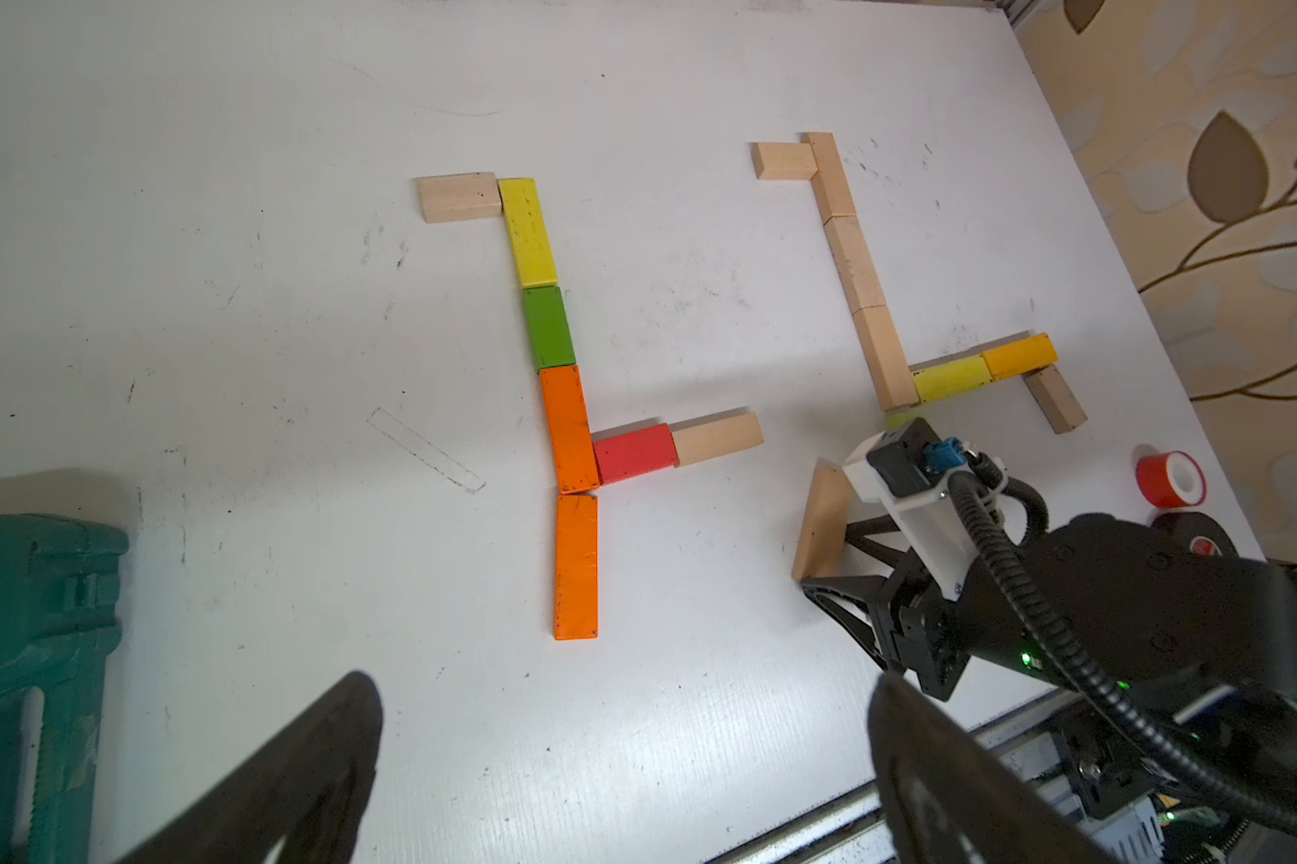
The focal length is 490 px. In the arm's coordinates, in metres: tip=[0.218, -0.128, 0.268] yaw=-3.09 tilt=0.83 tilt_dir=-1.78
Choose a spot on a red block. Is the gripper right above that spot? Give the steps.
Red block: pixel (630, 454)
Going straight down, the gripper lands at: (526, 629)
Offset right in the picture ≈ 0.067 m
Offset up in the picture ≈ 0.112 m
Picture right, in the arm's axes = (cos(yaw), sin(yaw)) = (cos(-3.09), sin(-3.09)) = (-0.999, -0.052)
Picture up, in the arm's axes = (-sin(yaw), cos(yaw)) = (0.052, -0.999)
Move = offset right × picture right + offset up × picture up = 0.067 × (-0.999, -0.052) + 0.112 × (0.052, -0.999) = (-0.061, -0.115) m
New position = tip + move = (0.218, -0.128) + (-0.061, -0.115) = (0.157, -0.243) m
Length of the move = √((-0.061)² + (-0.115)²) = 0.130 m
Lined up (within 0.02 m)? 0.130 ≥ 0.02, so no
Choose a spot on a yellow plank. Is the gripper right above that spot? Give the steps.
Yellow plank: pixel (517, 188)
Going straight down, the gripper lands at: (526, 629)
Offset right in the picture ≈ -0.026 m
Offset up in the picture ≈ 0.312 m
Picture right, in the arm's axes = (cos(yaw), sin(yaw)) = (cos(-3.09), sin(-3.09)) = (-0.999, -0.052)
Picture up, in the arm's axes = (-sin(yaw), cos(yaw)) = (0.052, -0.999)
Move = offset right × picture right + offset up × picture up = -0.026 × (-0.999, -0.052) + 0.312 × (0.052, -0.999) = (0.042, -0.310) m
New position = tip + move = (0.218, -0.128) + (0.042, -0.310) = (0.260, -0.438) m
Length of the move = √(0.042² + (-0.310)²) = 0.313 m
Lined up (within 0.02 m)? 0.313 ≥ 0.02, so no
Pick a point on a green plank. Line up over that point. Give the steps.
Green plank: pixel (551, 344)
Going straight down, the gripper lands at: (526, 629)
Offset right in the picture ≈ 0.007 m
Offset up in the picture ≈ 0.188 m
Picture right, in the arm's axes = (cos(yaw), sin(yaw)) = (cos(-3.09), sin(-3.09)) = (-0.999, -0.052)
Picture up, in the arm's axes = (-sin(yaw), cos(yaw)) = (0.052, -0.999)
Move = offset right × picture right + offset up × picture up = 0.007 × (-0.999, -0.052) + 0.188 × (0.052, -0.999) = (0.003, -0.188) m
New position = tip + move = (0.218, -0.128) + (0.003, -0.188) = (0.221, -0.316) m
Length of the move = √(0.003² + (-0.188)²) = 0.188 m
Already lined up (within 0.02 m)? 0.188 ≥ 0.02, so no
